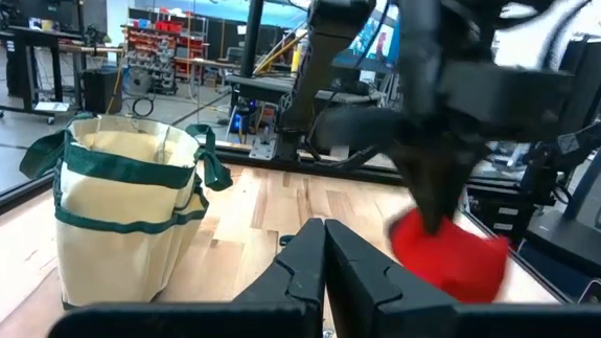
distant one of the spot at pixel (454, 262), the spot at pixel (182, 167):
the spot at pixel (182, 167)
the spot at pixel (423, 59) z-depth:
0.246m
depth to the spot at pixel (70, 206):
0.284m
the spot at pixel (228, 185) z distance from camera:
0.357m
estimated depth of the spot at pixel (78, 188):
0.279m
